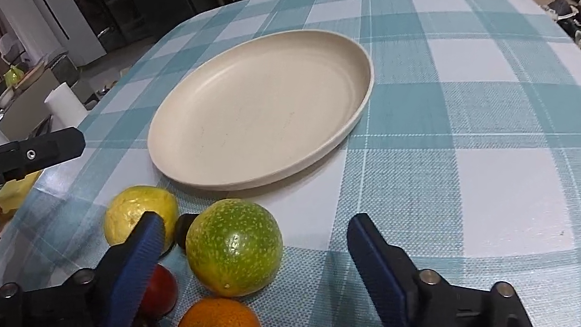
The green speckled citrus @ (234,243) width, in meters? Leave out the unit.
0.045
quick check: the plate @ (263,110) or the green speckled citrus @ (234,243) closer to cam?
green speckled citrus
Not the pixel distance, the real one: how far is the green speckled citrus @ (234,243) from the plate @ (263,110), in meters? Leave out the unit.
0.147
